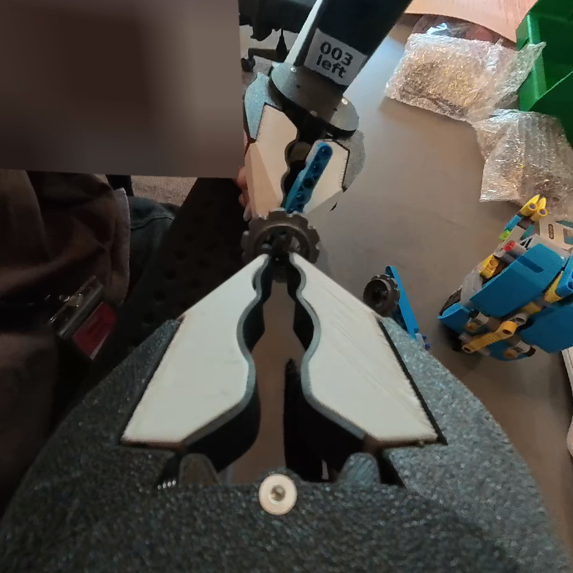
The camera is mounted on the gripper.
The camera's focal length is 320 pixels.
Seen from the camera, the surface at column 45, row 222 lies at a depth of 33.6 centimeters.
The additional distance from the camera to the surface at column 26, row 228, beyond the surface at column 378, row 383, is 20.1 centimeters.
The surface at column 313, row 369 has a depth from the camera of 7.9 centimeters.
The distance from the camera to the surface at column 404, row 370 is 7.9 centimeters.
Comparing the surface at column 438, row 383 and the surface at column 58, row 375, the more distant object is the surface at column 58, row 375.
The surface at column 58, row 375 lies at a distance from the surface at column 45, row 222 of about 16.3 centimeters.
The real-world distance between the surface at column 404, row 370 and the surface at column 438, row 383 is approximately 0.8 centimeters.
